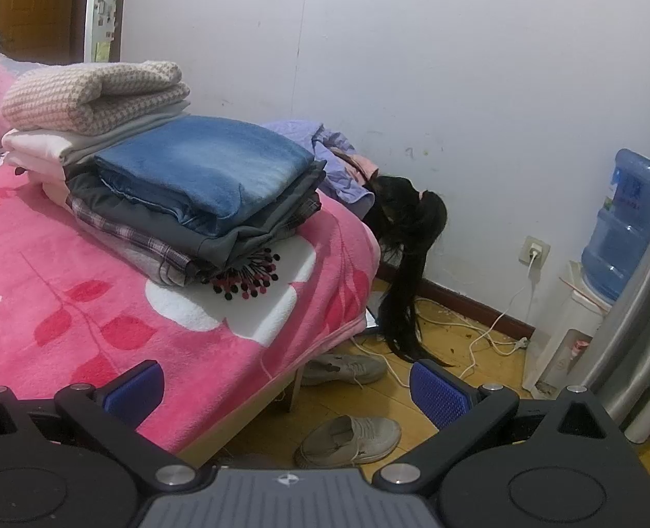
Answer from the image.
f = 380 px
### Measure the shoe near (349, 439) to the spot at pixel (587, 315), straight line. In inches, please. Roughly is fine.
26 inches.

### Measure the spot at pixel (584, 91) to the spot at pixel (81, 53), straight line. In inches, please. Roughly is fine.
107 inches.

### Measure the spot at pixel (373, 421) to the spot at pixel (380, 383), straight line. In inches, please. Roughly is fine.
7 inches.

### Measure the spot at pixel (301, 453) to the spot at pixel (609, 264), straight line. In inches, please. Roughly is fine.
34 inches.

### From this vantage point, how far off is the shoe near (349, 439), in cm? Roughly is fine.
71 centimetres.

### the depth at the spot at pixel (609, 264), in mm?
782 millimetres.

